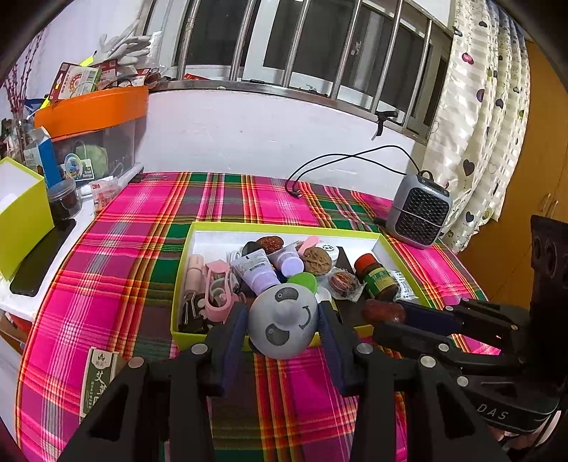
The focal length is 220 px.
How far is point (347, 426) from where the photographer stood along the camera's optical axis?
0.134 meters

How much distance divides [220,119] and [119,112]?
273 mm

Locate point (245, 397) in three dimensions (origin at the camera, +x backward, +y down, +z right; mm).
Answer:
(-146, 120, -29)

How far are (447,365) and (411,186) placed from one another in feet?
1.107

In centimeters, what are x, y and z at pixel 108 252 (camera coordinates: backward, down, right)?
(-22.2, 0.4, -23.0)

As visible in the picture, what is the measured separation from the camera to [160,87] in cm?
37.9

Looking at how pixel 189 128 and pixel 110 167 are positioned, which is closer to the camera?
pixel 110 167

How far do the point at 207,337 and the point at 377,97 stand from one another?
0.721m

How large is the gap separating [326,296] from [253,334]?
0.094 meters

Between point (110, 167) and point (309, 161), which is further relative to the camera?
point (309, 161)

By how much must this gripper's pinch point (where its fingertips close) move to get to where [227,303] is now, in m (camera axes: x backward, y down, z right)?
(-0.034, 0.008, -0.042)

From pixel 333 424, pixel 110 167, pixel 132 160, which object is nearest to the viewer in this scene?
pixel 333 424

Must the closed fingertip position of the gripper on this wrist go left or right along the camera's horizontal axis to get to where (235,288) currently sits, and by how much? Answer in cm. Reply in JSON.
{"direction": "left", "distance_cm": 4.0}

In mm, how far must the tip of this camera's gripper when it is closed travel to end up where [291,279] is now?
58

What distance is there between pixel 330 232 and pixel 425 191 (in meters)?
0.208

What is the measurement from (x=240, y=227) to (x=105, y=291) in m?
0.186

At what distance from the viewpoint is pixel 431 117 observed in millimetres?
597

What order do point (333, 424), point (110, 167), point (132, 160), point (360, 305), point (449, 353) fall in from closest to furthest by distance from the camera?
point (449, 353) < point (333, 424) < point (360, 305) < point (110, 167) < point (132, 160)

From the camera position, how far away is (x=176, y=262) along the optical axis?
24.1cm

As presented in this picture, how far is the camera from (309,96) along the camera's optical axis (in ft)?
1.564

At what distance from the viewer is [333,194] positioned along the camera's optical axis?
49.6 centimetres

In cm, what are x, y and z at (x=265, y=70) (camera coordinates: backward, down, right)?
(-46.5, -51.0, -4.8)

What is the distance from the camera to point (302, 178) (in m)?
0.629

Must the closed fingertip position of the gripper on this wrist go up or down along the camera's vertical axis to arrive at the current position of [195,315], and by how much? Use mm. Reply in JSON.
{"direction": "down", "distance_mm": 21}

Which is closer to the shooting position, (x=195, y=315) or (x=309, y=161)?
(x=195, y=315)

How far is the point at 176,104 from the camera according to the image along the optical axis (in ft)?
1.379

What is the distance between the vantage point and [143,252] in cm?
24.0
